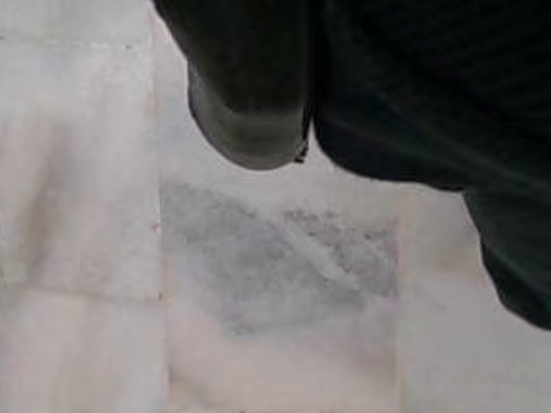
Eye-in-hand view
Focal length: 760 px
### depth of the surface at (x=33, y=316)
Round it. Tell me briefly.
Roughly 34 inches.

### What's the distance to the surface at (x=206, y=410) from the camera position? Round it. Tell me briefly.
The camera is 33 inches from the surface at (x=206, y=410).

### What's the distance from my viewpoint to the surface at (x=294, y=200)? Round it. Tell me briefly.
30 inches or so.

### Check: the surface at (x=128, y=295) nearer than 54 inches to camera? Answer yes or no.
yes

